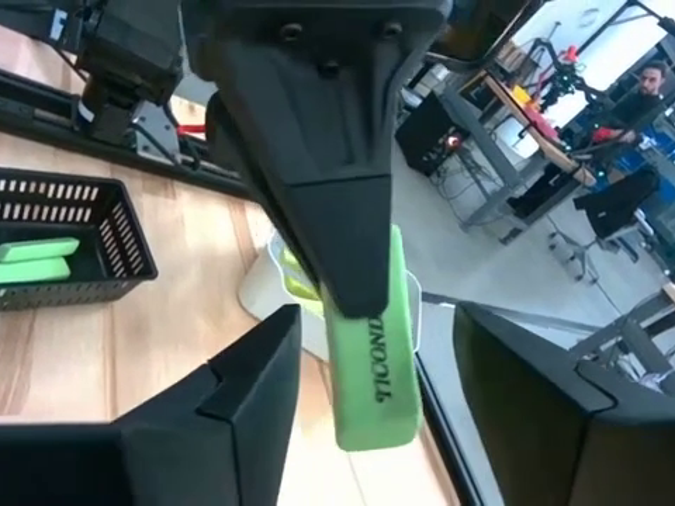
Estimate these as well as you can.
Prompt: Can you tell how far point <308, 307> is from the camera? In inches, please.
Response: 20.2

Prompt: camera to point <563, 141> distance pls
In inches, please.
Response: 137.1

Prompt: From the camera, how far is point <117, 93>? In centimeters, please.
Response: 45.6

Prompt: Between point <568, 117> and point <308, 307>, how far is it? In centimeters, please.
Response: 376.5

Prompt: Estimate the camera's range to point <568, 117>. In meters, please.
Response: 3.579

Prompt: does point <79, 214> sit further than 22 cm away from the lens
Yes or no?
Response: yes

